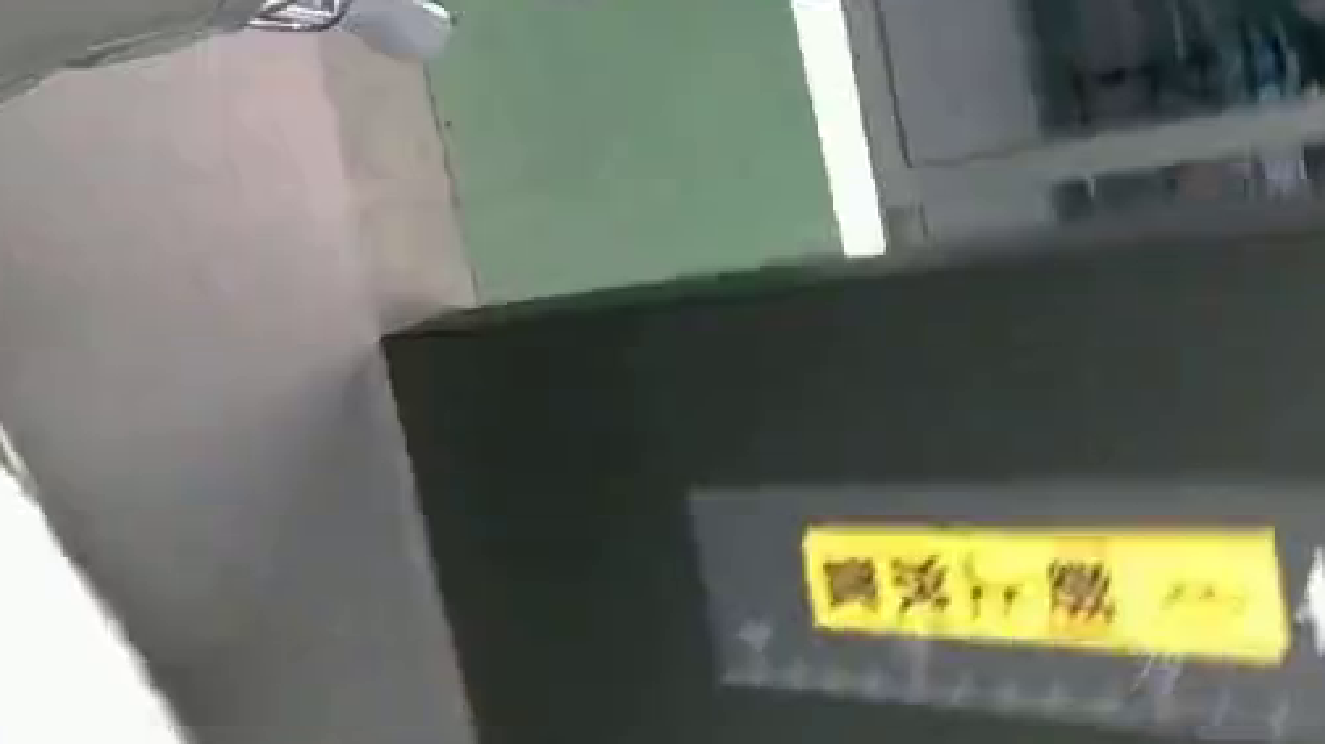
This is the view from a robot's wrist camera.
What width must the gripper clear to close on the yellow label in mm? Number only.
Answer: 25
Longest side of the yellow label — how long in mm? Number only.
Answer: 92
